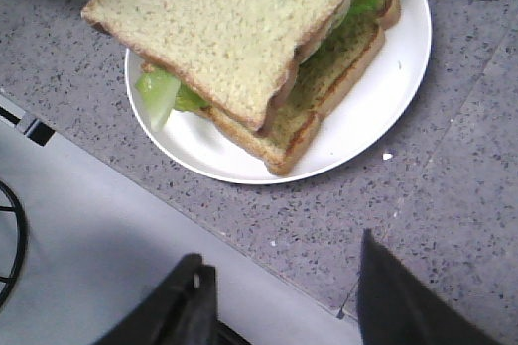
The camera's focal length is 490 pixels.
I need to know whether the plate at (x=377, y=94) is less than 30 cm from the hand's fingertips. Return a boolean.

True

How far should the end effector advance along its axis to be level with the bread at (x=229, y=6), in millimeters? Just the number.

152

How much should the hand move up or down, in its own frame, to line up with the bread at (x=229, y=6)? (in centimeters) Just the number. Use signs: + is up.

5.4

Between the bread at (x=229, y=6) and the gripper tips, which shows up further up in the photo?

The bread at (x=229, y=6)

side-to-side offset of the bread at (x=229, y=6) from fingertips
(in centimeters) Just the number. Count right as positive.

-2.6

